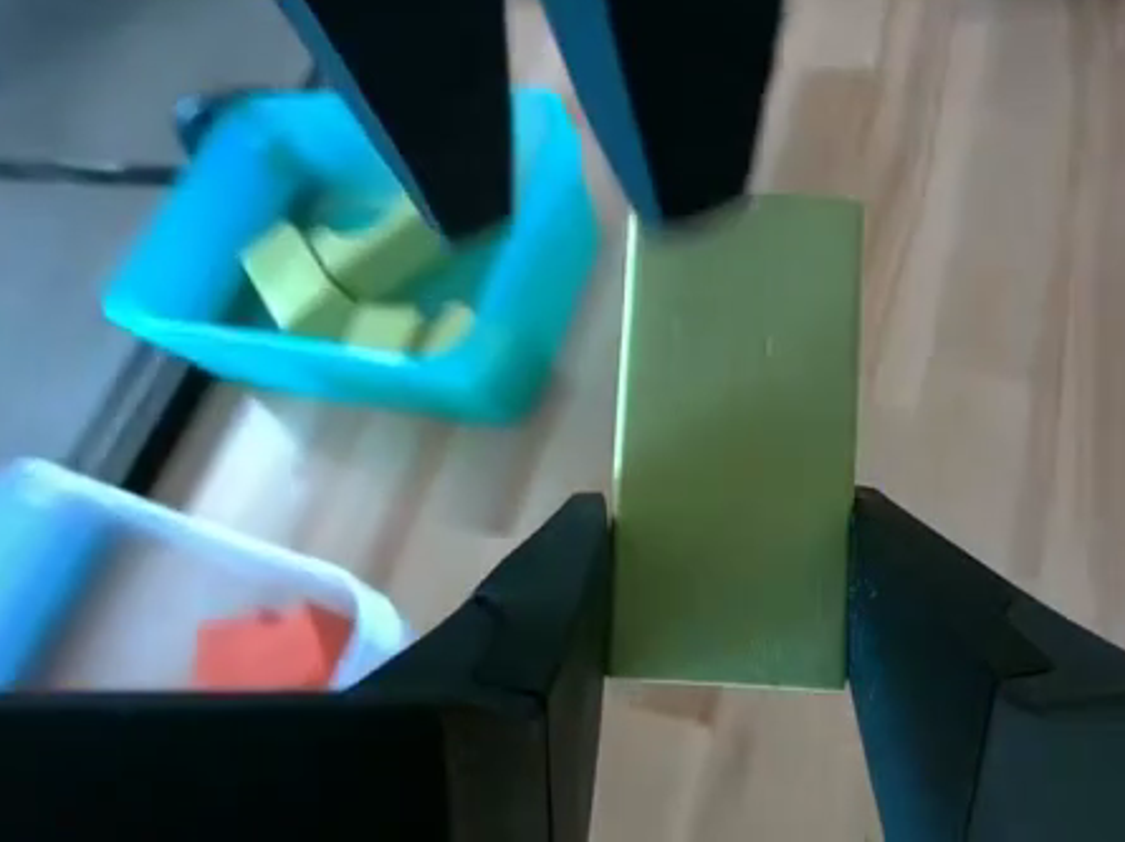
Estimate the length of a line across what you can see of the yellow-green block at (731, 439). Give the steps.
Actual span ≈ 2.8 cm
Opposite edges: (619, 435), (854, 444)
Apparent span = √((854 - 619)² + (444 - 435)²) = 235 px
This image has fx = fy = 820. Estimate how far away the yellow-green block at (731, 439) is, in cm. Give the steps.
Depth = focal length · actual span / apparent span = 820 · 2.8 / 235 = 9.8 cm
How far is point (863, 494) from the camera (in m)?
0.105
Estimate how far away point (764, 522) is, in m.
0.095
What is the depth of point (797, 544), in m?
0.095
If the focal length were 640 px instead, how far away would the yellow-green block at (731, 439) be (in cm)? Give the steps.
Depth = focal length · actual span / apparent span = 640 · 2.8 / 235 = 7.6 cm
